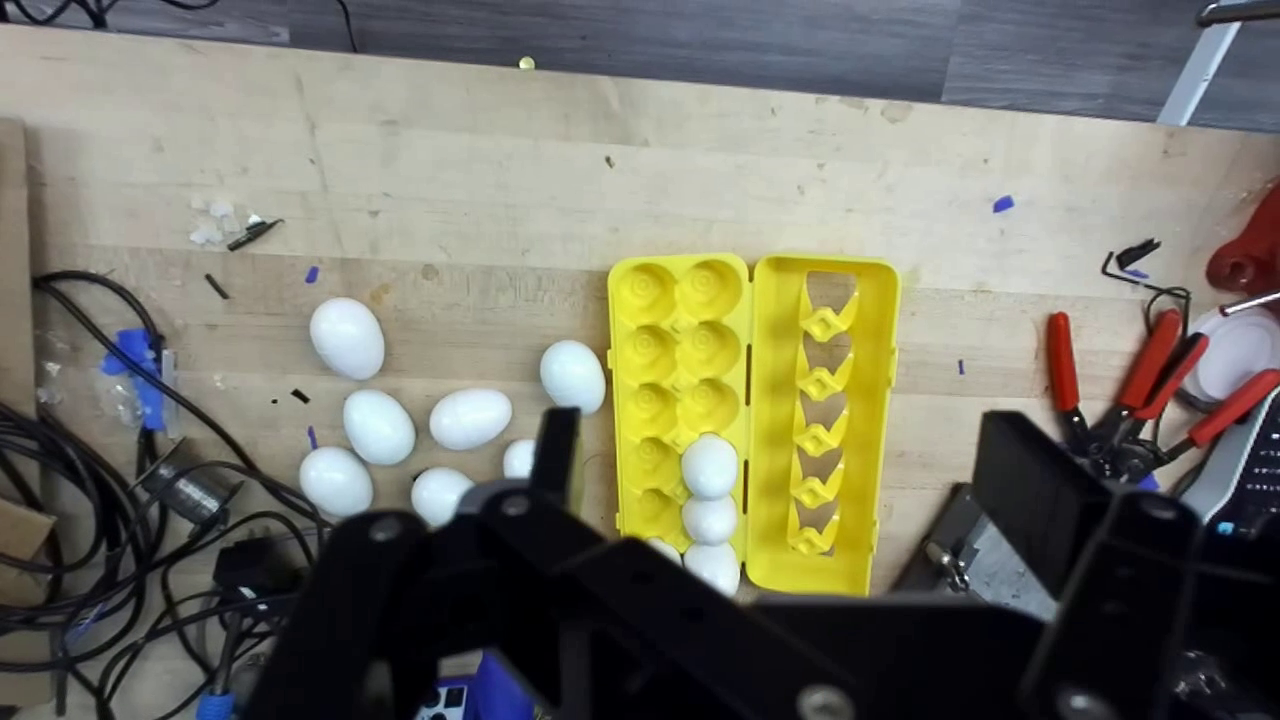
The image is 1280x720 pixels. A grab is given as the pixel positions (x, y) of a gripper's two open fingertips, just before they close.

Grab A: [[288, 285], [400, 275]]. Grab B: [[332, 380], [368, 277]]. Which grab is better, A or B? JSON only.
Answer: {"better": "B", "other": "slips"}

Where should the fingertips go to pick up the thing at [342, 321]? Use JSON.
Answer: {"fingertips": [[299, 335], [408, 329]]}

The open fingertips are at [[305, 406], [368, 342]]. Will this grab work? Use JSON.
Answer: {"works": false, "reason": "misses"}

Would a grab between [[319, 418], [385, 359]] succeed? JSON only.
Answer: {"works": false, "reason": "slips"}

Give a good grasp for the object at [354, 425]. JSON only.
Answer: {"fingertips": [[340, 385], [413, 456]]}

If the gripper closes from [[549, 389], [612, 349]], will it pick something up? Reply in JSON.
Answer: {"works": false, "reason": "blocked"}

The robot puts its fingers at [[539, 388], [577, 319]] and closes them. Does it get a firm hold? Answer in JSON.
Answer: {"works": true}

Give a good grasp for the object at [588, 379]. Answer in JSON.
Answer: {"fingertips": [[551, 401], [595, 313]]}

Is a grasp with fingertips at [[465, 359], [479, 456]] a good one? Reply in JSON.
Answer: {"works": true}

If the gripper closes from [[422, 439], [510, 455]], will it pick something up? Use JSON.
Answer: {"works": false, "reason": "slips"}

